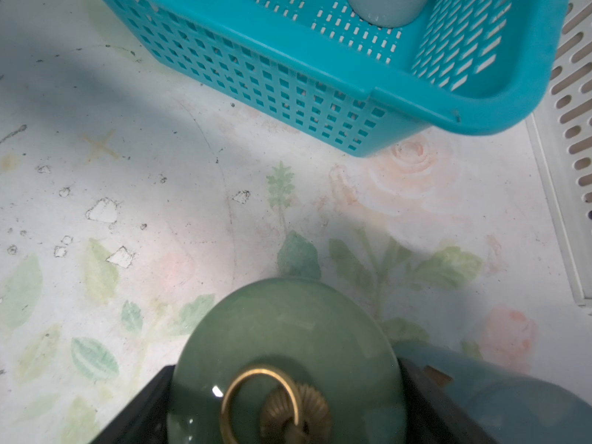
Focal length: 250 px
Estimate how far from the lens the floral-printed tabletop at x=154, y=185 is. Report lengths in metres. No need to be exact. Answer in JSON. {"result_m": 0.18}
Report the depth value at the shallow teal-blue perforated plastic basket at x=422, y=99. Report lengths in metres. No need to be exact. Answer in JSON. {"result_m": 0.10}
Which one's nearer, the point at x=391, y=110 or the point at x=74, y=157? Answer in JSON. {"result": "point at x=391, y=110"}
